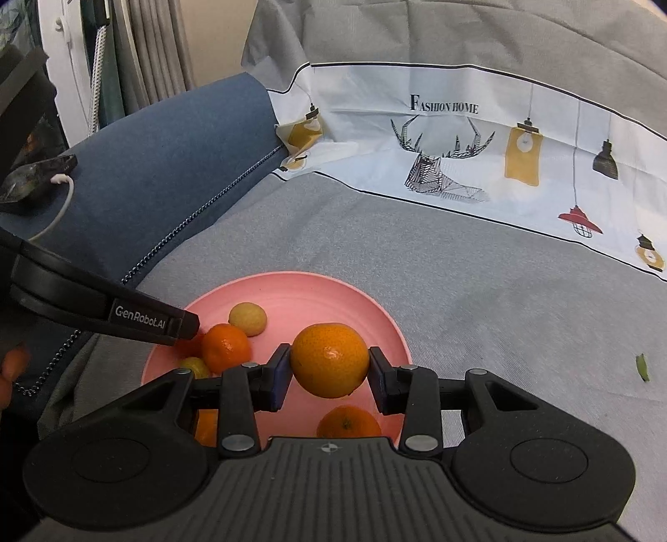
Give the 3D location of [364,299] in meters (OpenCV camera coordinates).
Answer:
(0.027, 0.016, 0.248)

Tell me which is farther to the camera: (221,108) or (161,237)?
(221,108)

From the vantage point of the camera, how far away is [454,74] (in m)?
0.400

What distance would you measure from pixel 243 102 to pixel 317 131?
147 mm

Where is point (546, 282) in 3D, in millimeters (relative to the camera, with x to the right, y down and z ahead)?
(231, 3, 277)

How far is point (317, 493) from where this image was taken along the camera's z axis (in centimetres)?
4.4

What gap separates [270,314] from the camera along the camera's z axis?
26.5 cm

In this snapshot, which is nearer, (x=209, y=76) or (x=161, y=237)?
(x=161, y=237)

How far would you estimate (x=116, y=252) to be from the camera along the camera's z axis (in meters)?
0.255

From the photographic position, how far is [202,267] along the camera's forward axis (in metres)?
0.304

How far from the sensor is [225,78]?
1.546ft

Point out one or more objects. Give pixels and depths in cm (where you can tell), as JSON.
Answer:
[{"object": "small green scrap", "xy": [642, 367]}, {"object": "pink plate", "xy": [292, 292], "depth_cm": 27.3}]

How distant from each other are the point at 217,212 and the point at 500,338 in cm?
36.4

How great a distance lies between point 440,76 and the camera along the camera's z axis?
41.4 cm

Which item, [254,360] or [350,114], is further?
[350,114]

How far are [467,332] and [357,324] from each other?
9.6 centimetres

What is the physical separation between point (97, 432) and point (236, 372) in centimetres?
4.9

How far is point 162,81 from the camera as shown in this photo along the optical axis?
671mm
